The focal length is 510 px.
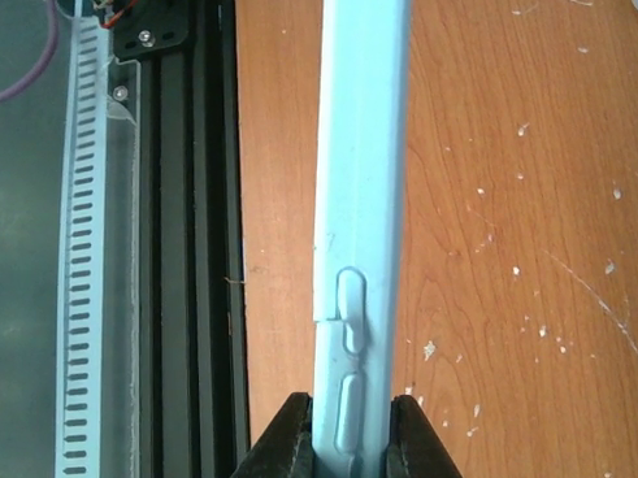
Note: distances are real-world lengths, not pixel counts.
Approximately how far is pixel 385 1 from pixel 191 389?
1.111 ft

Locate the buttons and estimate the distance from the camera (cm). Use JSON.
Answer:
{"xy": [351, 322], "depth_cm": 7.2}

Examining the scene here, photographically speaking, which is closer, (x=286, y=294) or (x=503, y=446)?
(x=503, y=446)

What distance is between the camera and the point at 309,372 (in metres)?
0.345

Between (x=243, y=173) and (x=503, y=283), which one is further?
(x=243, y=173)

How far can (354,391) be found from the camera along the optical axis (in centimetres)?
7.3

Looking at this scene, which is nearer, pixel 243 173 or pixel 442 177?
pixel 442 177

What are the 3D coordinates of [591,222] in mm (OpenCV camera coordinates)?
(173, -10, 312)

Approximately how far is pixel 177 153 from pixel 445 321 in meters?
0.241

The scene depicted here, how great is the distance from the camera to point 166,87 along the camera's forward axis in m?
0.422

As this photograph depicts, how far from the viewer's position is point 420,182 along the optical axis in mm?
349

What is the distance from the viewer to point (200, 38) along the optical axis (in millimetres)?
420

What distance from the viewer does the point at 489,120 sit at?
34.4 cm

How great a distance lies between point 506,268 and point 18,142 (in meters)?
0.419

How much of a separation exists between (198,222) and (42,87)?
210mm

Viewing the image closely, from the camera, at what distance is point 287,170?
38.0 cm

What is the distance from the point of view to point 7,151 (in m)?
0.458

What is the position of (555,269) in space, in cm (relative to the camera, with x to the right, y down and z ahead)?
(15.0, 1.9, 31.3)
